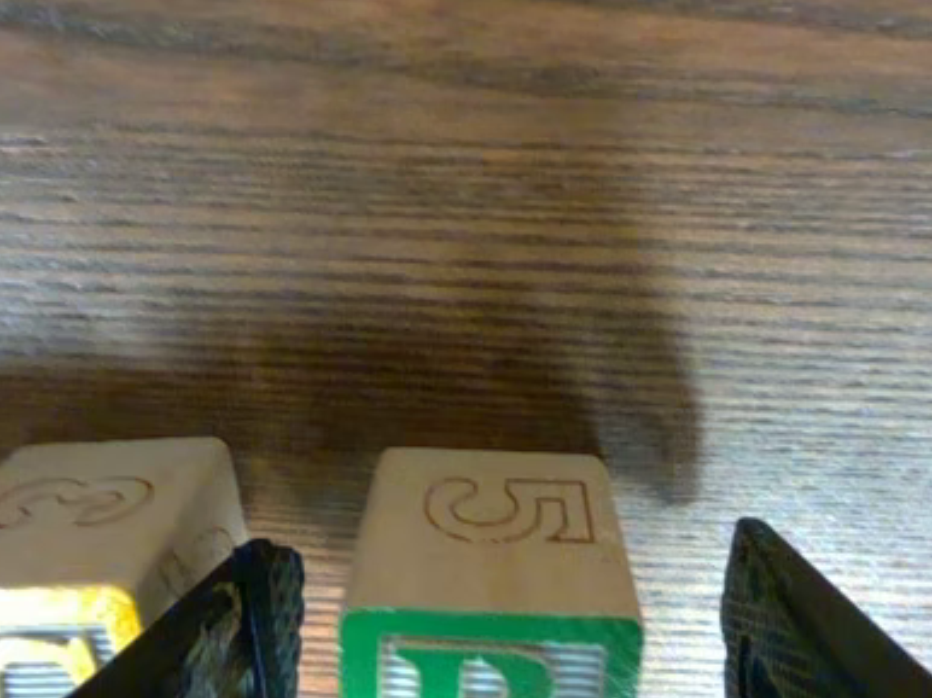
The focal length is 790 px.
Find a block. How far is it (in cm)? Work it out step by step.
Pixel: (491, 631)
Edge pixels: (348, 592), (633, 592)
Apparent size = 633 − 348 = 285 px
True size ≈ 2.9 cm
Depth = focal length × true size ÷ apparent size = 790 × 2.9 ÷ 285 = 8.0 cm
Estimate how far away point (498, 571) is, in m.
0.081
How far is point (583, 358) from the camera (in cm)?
10.0
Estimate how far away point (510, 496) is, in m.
0.094
